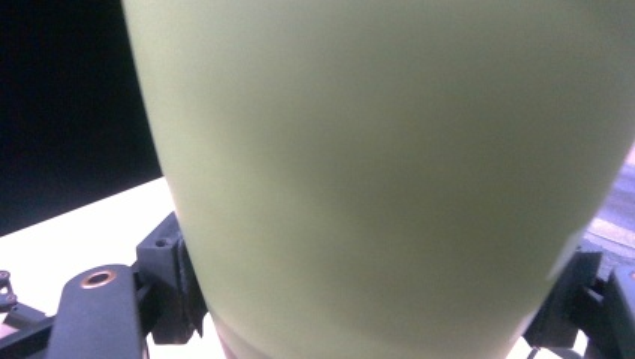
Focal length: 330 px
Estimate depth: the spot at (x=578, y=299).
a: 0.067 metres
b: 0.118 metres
a: 0.067 metres
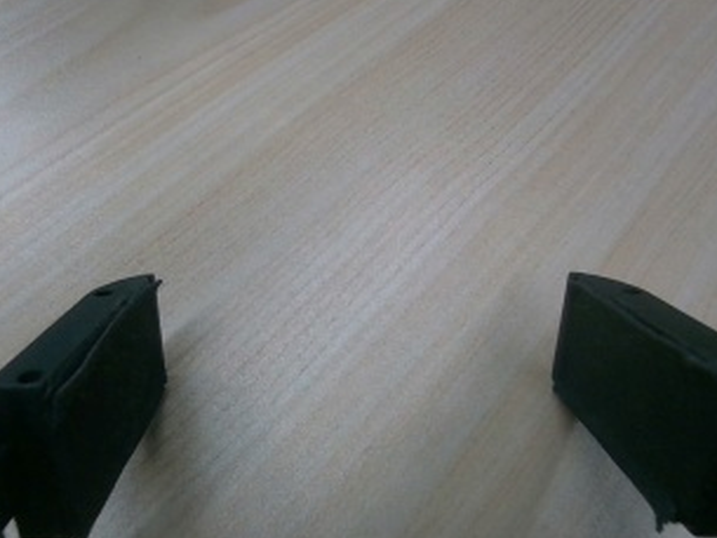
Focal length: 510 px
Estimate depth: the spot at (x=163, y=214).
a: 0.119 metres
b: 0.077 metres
a: 0.119 metres
